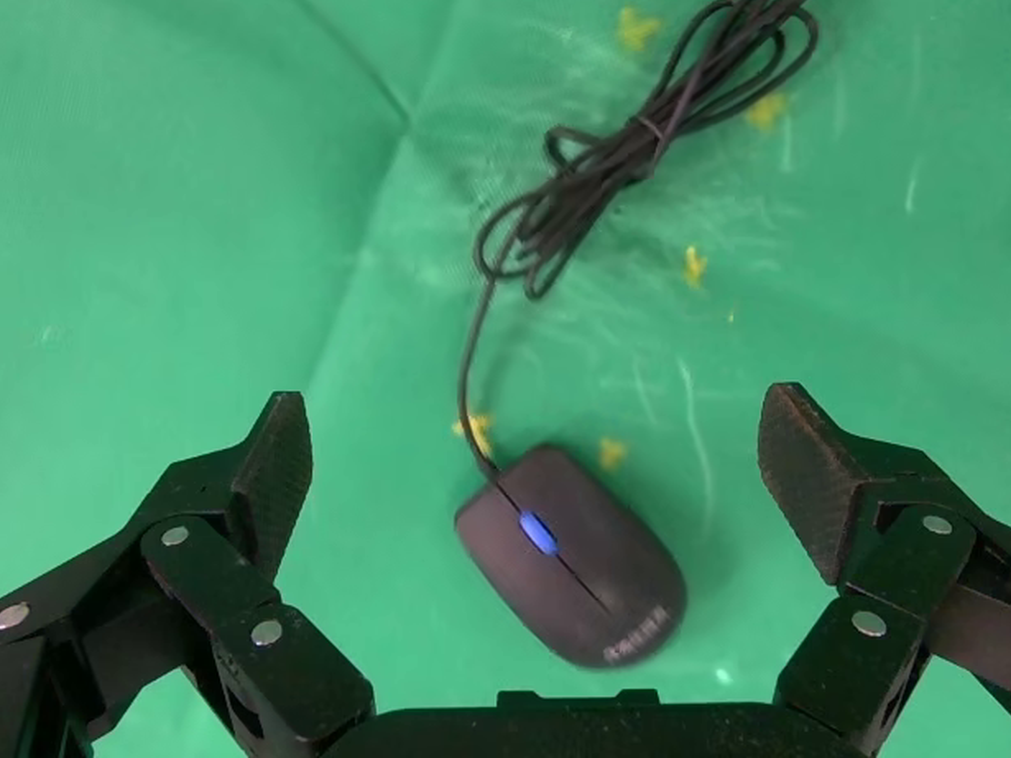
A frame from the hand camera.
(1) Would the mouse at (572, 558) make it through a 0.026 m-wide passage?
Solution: no
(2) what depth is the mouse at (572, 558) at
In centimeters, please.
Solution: 28.1 cm
